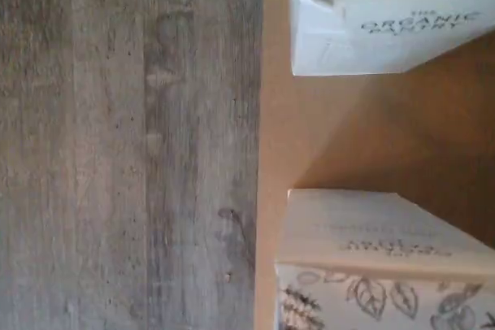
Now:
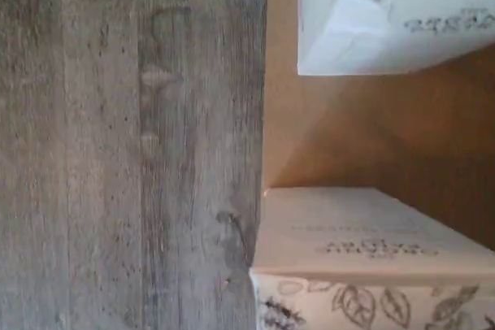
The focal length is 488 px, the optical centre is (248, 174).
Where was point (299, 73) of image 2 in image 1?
[294, 73]
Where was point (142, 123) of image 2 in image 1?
[147, 122]
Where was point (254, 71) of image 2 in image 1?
[254, 73]
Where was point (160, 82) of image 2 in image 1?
[164, 83]
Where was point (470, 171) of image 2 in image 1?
[459, 168]
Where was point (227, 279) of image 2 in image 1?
[229, 273]
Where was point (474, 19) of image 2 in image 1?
[425, 20]
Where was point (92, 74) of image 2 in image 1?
[100, 76]
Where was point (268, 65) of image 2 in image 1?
[264, 66]
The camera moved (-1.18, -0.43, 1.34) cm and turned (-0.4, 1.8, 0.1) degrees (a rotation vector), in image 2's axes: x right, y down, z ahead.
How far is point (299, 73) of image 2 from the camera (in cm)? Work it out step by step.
Match in image 1: (294, 73)
Lens distortion: small
Without the rotation = (294, 73) rotated by (0.4, -1.8, -0.1) degrees = (278, 70)
Disparity in x = 278 - 299 = -21 px
Pixels from centre = 278 - 248 = 30 px
Depth = (focal length × move right - pixels from centre × move ahead) / disparity = (488 × (-1.18) - 30 × 1.34) / (-21) = (-575.84 - 40.2) / (-21) = -616.04 / (-21) = 29.3 cm
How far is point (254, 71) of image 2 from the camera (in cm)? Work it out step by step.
Match in image 1: (254, 73)
Lens distortion: small
Without the rotation = (254, 73) rotated by (0.4, -1.8, -0.1) degrees = (238, 69)
Disparity in x = 238 - 254 = -16 px
Pixels from centre = 238 - 248 = -10 px
Depth = (focal length × move right - pixels from centre × move ahead) / disparity = (488 × (-1.18) - (-10) × 1.34) / (-16) = (-575.84 - (-13.4)) / (-16) = -562.44 / (-16) = 35.2 cm
